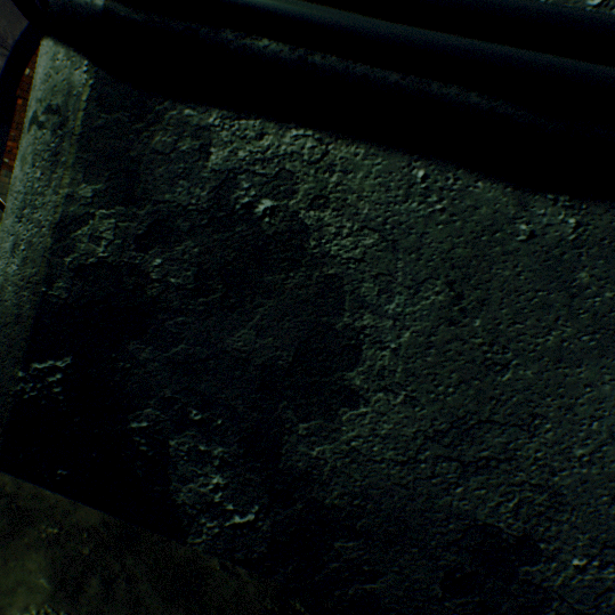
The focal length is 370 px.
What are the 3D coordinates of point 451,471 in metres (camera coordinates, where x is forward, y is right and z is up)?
(0.73, 0.28, -0.32)

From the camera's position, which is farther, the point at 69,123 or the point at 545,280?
the point at 69,123

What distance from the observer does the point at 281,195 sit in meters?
0.71

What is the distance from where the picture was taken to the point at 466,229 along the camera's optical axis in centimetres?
68

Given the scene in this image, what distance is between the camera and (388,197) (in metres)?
0.69

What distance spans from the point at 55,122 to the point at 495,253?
0.94m

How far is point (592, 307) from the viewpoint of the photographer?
0.65 meters

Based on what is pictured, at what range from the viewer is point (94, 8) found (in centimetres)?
72

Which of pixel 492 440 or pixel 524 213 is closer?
pixel 524 213

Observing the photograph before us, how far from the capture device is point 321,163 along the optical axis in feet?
2.29

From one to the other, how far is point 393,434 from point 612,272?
0.49 meters

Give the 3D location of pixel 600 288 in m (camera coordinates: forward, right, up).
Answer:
(0.64, 0.52, 0.04)

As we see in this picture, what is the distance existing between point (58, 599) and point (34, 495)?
10.4 inches

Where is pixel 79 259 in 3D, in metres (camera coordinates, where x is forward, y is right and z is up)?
(0.78, -0.49, 0.10)

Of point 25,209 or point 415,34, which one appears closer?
point 415,34

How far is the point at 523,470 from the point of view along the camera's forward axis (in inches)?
27.5

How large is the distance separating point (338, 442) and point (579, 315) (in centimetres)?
51

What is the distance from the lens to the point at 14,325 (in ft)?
2.68

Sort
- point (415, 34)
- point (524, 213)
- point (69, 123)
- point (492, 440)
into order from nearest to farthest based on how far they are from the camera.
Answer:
point (415, 34) → point (524, 213) → point (492, 440) → point (69, 123)

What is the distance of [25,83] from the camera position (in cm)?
538

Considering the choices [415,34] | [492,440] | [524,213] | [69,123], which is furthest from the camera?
[69,123]

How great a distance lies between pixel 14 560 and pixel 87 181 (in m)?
0.72

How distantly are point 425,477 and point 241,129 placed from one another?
2.56 feet
